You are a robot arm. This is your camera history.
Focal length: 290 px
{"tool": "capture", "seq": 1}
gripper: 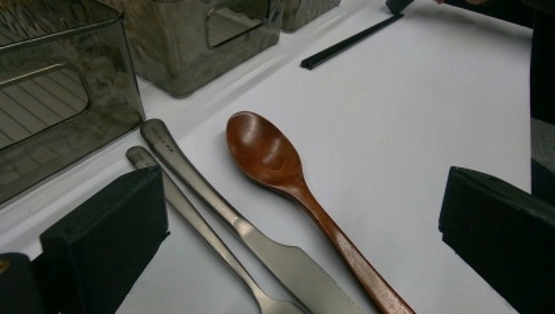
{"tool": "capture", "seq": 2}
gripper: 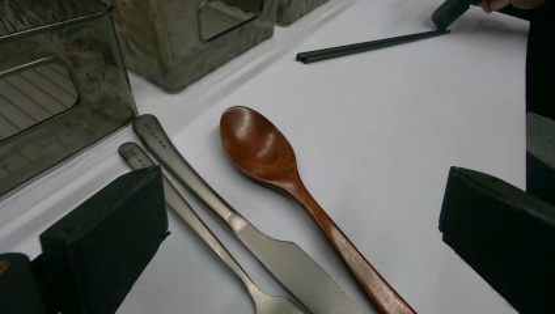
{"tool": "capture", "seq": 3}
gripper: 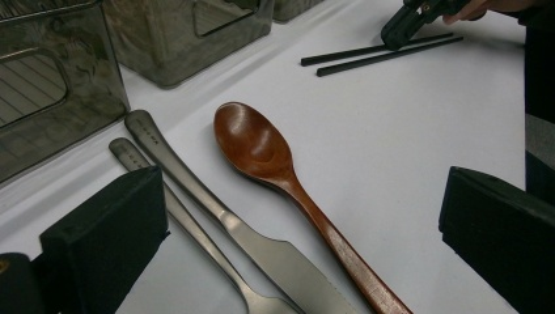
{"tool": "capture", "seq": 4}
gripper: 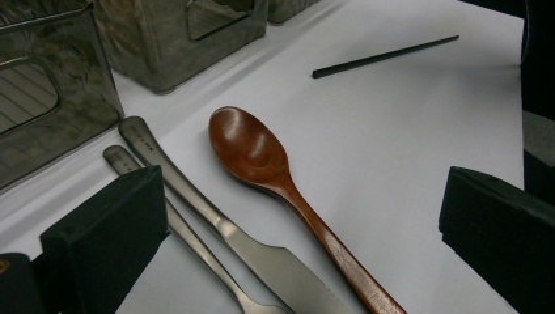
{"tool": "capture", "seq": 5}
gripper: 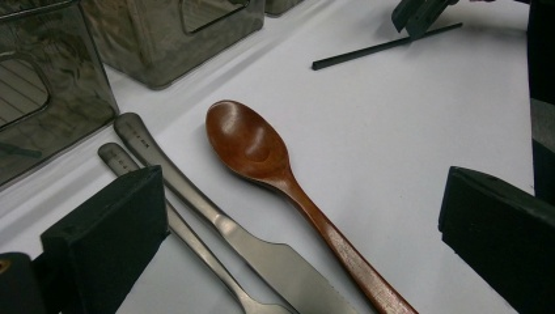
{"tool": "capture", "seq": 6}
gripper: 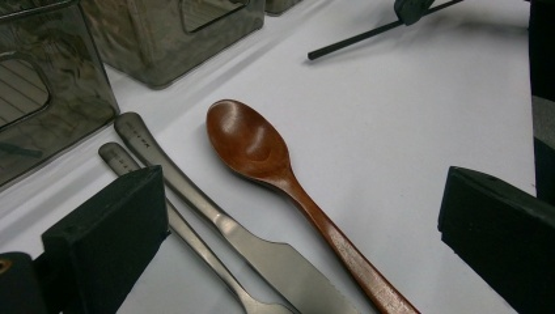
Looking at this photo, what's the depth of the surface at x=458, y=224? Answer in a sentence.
From where the picture was taken, the surface at x=458, y=224 is about 7.6 cm away.
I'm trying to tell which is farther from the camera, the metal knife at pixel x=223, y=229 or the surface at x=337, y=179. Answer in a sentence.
Between the metal knife at pixel x=223, y=229 and the surface at x=337, y=179, the more distant from the lens is the surface at x=337, y=179.
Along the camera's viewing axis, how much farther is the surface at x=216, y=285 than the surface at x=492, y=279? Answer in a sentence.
The range offset of the surface at x=216, y=285 beyond the surface at x=492, y=279 is 6.2 cm.
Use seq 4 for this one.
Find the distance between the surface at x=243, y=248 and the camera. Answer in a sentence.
The range from the camera to the surface at x=243, y=248 is 14.8 cm.
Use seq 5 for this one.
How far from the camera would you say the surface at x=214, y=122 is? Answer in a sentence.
In camera coordinates, the surface at x=214, y=122 has a depth of 18.2 cm.
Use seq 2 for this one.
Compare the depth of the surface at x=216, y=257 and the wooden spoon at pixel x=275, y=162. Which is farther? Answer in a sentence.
Of the surface at x=216, y=257 and the wooden spoon at pixel x=275, y=162, the more distant from the viewpoint is the wooden spoon at pixel x=275, y=162.
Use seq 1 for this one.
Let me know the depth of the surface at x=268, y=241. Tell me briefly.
The depth of the surface at x=268, y=241 is 15.8 cm.
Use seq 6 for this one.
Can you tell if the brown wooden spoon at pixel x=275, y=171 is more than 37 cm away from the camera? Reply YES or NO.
NO
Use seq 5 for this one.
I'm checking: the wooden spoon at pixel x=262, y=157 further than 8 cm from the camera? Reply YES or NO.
YES
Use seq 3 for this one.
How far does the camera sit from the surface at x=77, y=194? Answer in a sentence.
The range from the camera to the surface at x=77, y=194 is 15.9 cm.
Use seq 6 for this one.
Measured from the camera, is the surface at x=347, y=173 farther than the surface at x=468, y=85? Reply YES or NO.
NO
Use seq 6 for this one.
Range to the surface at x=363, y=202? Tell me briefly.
The depth at the surface at x=363, y=202 is 16.9 cm.
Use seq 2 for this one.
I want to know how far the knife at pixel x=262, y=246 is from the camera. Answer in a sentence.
From where the picture was taken, the knife at pixel x=262, y=246 is about 15.3 cm away.
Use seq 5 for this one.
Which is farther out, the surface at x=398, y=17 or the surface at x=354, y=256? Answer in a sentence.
Between the surface at x=398, y=17 and the surface at x=354, y=256, the greater distance from the camera belongs to the surface at x=398, y=17.
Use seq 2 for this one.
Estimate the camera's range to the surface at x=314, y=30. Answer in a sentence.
The range from the camera to the surface at x=314, y=30 is 34.0 cm.
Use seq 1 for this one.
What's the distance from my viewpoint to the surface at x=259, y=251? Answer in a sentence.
Seen from the camera, the surface at x=259, y=251 lies at a depth of 15.3 cm.
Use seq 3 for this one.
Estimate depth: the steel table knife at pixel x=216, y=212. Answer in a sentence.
Looking through the camera, the steel table knife at pixel x=216, y=212 is about 15.7 cm away.
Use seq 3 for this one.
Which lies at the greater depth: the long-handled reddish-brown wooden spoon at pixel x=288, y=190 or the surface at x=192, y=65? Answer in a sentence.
As for the long-handled reddish-brown wooden spoon at pixel x=288, y=190 and the surface at x=192, y=65, the farther away is the surface at x=192, y=65.
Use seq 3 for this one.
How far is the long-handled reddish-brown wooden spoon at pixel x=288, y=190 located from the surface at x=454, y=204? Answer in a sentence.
The segment joining the long-handled reddish-brown wooden spoon at pixel x=288, y=190 and the surface at x=454, y=204 has a length of 9.9 cm.
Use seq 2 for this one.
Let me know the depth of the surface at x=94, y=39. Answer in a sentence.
From where the picture was taken, the surface at x=94, y=39 is about 15.5 cm away.
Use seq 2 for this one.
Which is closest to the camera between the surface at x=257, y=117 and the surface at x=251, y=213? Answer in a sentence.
Between the surface at x=257, y=117 and the surface at x=251, y=213, the one closer to the camera is the surface at x=251, y=213.
